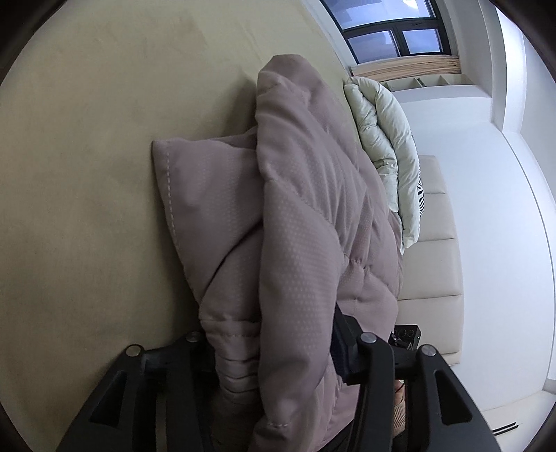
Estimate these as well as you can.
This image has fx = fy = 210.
<question>In three-dimensional space, how far apart are the spot at [351, 341] and the spot at [427, 242]? A rough figure will do.</question>
<answer>5ft</answer>
<question>Which is the more distant of the spot at [375, 72] and the spot at [376, 352]?</question>
<answer>The spot at [375, 72]</answer>
<question>Point to the mauve quilted puffer jacket. If something is missing from the image, reply "missing".</question>
<answer>[298, 222]</answer>
<question>How far is the pale green puffer jacket from me, looking through this camera? A rough figure will do. If something is missing from the image, reply "missing".</question>
<answer>3ft</answer>
